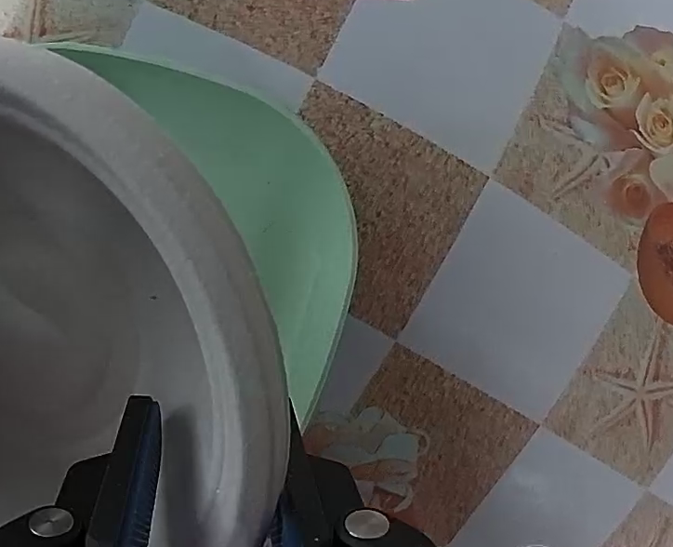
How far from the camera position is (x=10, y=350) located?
12.3 cm

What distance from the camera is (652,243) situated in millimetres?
185

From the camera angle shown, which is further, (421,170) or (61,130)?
(421,170)

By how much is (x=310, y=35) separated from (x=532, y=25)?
76 millimetres

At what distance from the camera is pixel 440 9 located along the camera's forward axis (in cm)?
17.5

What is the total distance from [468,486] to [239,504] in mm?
142

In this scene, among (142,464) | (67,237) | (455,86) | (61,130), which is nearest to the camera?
(61,130)

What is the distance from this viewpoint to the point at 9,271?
0.383 feet

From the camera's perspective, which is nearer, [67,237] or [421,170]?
[67,237]

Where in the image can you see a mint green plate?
(276, 190)

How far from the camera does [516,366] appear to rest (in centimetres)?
19.4

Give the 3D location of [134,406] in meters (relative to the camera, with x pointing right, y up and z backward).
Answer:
(-0.040, -0.027, -0.108)

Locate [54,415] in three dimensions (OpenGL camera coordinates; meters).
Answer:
(-0.068, -0.036, -0.127)

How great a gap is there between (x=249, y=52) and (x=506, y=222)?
0.101 m

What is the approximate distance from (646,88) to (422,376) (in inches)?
5.10

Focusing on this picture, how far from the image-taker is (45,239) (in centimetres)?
11.4

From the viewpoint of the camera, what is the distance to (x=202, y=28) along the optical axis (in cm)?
17.6

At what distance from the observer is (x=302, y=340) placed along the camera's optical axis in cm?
16.8
